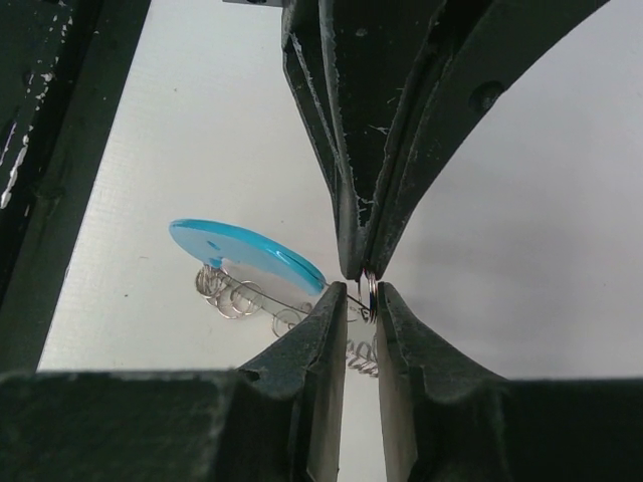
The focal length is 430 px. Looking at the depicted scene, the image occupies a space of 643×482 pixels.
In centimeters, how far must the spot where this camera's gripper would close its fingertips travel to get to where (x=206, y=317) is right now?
16.9

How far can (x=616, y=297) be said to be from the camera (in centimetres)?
35.9

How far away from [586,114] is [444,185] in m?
0.18

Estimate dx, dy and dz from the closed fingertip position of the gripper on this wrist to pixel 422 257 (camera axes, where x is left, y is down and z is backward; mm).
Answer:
(-65, -4, -179)

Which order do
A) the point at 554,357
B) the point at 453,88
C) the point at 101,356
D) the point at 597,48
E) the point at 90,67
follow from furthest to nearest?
the point at 597,48 → the point at 554,357 → the point at 90,67 → the point at 101,356 → the point at 453,88

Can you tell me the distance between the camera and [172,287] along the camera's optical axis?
289 millimetres

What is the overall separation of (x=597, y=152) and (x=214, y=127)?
0.34 metres

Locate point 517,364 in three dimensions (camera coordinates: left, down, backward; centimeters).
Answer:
(-15.6, 9.8, -32.8)

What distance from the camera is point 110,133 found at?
0.986 feet

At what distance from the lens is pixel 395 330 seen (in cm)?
9.8

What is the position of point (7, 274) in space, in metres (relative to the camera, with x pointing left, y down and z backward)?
(0.188, 0.020, -0.279)

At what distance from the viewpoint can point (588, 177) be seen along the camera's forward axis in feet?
1.23

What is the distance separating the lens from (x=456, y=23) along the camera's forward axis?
7.7 centimetres

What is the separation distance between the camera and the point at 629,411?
30 mm

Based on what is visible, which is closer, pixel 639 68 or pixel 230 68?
pixel 230 68

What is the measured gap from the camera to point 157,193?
29.7 cm

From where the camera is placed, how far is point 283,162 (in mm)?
318

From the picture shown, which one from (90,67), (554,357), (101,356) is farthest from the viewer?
(554,357)

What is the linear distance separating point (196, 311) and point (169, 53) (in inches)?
7.16

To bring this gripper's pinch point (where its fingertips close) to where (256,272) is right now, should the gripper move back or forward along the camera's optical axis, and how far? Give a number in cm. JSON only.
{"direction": "forward", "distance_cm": 15.1}

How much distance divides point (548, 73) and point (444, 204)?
7.01 inches

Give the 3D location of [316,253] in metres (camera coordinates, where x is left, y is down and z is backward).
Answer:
(0.002, 0.009, -0.311)

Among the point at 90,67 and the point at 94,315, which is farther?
the point at 90,67

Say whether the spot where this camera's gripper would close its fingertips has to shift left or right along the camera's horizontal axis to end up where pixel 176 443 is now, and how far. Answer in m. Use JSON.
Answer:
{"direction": "left", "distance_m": 0.024}

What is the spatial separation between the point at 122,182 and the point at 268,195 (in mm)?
94

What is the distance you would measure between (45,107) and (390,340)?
0.30m

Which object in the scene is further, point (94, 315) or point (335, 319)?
point (94, 315)
